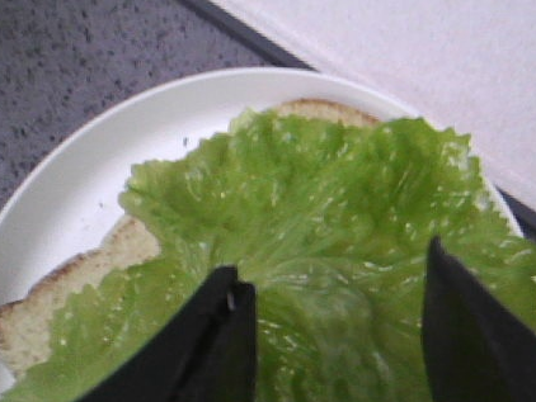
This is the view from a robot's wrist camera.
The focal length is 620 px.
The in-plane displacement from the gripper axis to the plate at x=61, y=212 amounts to 3.8 inches to the left and 1.2 inches down.
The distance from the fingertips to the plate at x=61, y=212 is 5.6 inches.
